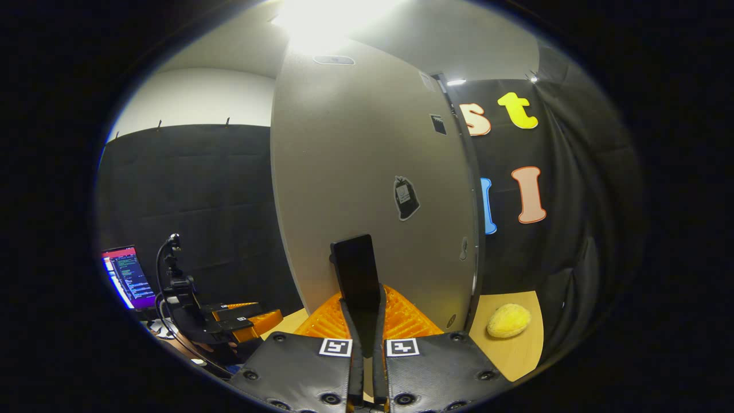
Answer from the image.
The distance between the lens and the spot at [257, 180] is 48in.
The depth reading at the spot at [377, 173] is 6in.
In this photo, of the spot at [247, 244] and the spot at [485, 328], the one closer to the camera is the spot at [485, 328].
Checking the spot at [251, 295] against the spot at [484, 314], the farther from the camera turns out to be the spot at [251, 295].
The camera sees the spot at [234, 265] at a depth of 40in.
